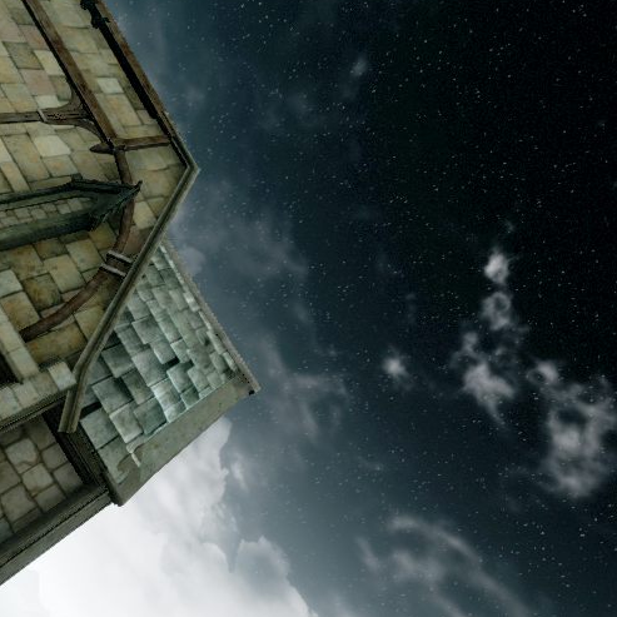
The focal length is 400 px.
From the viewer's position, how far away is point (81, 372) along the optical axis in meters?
8.26

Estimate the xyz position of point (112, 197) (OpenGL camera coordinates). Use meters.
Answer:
(-4.95, 2.68, -9.58)

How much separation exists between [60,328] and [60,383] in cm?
125

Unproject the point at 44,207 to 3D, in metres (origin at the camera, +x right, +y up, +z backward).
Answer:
(-5.91, 2.20, -8.61)

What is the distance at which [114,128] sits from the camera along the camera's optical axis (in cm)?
1069

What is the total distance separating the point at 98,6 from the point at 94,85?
2.70 metres

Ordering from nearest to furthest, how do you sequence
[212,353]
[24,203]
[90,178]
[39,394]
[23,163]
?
1. [39,394]
2. [24,203]
3. [23,163]
4. [90,178]
5. [212,353]

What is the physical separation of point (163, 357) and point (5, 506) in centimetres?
441

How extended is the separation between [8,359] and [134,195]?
4.72 meters

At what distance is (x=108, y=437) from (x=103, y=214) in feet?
16.2

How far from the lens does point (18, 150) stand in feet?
29.7

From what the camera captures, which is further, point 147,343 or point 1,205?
point 147,343

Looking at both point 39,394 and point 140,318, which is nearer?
point 39,394

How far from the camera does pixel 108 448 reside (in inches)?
331

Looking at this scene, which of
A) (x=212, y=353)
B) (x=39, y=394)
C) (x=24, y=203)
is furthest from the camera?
(x=212, y=353)

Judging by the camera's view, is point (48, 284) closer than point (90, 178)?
Yes

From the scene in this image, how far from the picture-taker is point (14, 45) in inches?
383

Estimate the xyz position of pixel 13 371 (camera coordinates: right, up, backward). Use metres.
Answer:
(-5.70, -1.16, -7.50)

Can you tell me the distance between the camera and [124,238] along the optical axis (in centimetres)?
977

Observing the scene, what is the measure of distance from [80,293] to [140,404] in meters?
2.93

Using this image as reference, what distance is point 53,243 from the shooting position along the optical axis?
29.2 ft

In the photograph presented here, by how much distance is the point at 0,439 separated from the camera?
7546 mm

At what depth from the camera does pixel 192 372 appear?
11362 mm
